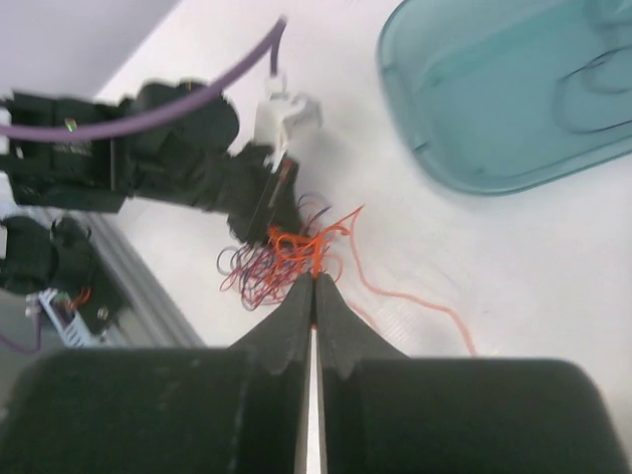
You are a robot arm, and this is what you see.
(1) depth of the spot at pixel (82,336)
Give it in cm. Format: JSON
Solution: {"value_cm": 54.8}
(2) Could you estimate how far the spot at pixel (229,183) is from the camera (cm)? Format: JSON
Solution: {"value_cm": 35.1}
(3) Is the distance from the camera to the spot at pixel (181,126) greater than the distance to the spot at pixel (553,274)? Format: JSON
Solution: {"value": false}
(4) At what distance from the camera does the spot at pixel (501,46) appear (cm)? Format: JSON
Solution: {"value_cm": 46.8}
